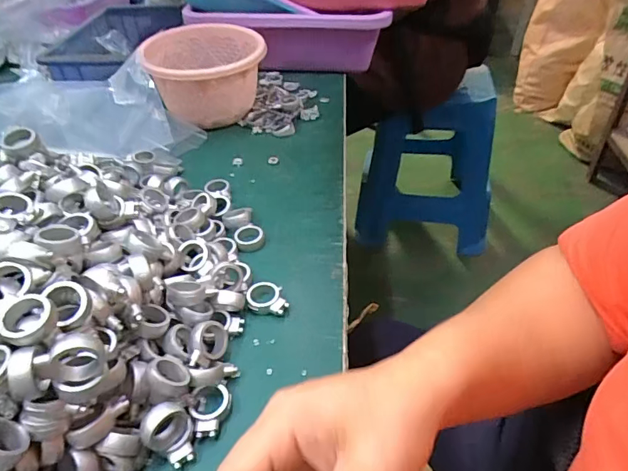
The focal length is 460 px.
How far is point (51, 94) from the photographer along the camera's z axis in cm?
54.1

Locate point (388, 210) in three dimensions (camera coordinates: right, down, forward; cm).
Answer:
(22.8, -7.6, 140.1)

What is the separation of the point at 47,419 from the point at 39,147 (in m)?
0.228

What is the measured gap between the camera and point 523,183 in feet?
4.892

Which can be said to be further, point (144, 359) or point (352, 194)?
point (352, 194)

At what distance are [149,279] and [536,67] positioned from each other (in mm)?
1660

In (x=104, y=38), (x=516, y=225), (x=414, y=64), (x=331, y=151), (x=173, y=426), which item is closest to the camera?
(x=173, y=426)

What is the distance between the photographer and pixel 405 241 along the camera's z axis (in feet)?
4.485

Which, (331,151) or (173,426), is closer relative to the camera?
(173,426)

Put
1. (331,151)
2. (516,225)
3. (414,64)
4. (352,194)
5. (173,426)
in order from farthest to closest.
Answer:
(352,194)
(516,225)
(414,64)
(331,151)
(173,426)

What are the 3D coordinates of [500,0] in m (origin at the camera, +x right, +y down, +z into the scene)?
(0.614, -0.771, 1.505)

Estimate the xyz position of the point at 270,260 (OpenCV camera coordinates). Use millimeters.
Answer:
(-38, 22, 398)

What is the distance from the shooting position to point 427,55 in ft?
3.393

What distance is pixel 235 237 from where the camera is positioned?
41.4cm

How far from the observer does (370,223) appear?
1.446 meters

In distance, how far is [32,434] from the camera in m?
0.234

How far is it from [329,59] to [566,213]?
42.89 inches

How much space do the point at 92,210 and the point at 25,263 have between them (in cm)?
7.7

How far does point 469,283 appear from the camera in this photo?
1.309 metres

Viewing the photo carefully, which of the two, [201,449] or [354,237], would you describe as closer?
[201,449]

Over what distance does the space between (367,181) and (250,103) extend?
878 mm

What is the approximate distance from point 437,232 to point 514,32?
0.925m

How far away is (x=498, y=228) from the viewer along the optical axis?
1.393 m
